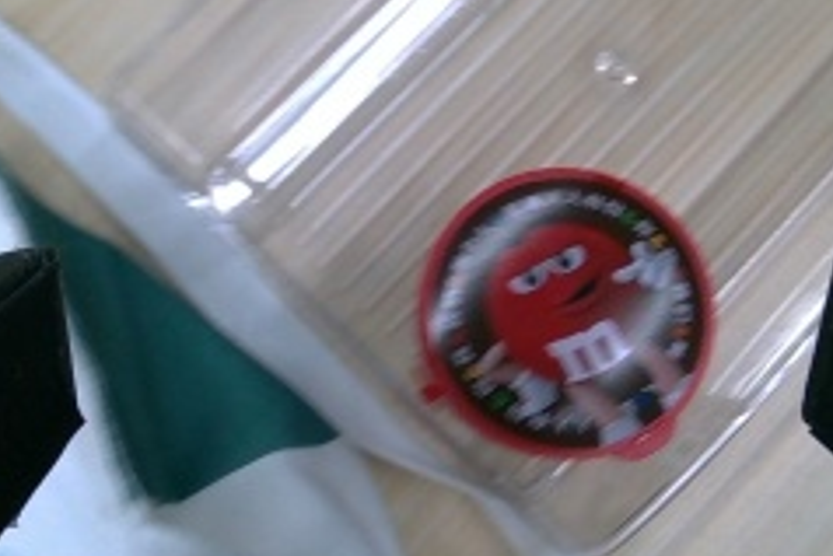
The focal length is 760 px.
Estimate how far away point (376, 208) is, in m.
0.250
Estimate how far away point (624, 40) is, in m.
0.257
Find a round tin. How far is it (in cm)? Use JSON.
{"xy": [568, 305], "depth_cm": 16.4}
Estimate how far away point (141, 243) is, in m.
0.250
